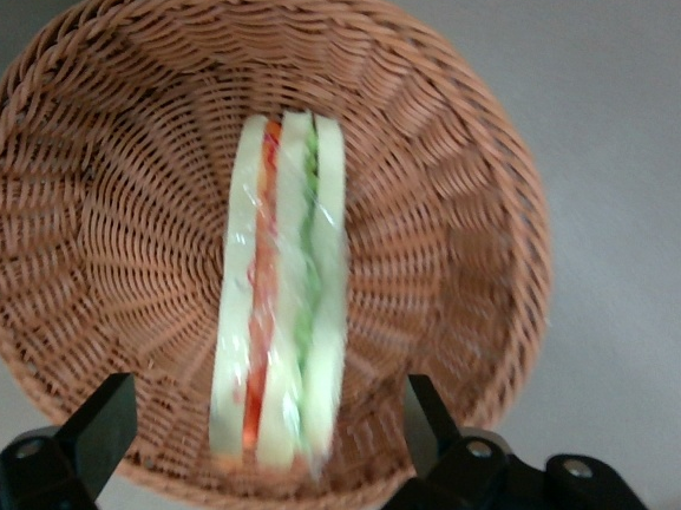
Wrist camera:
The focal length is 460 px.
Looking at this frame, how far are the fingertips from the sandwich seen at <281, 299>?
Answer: The sandwich seen at <281, 299> is 3.1 cm away.
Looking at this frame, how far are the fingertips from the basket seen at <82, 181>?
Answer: The basket seen at <82, 181> is 17.9 cm away.
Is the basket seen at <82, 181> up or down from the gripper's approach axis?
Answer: It's up.
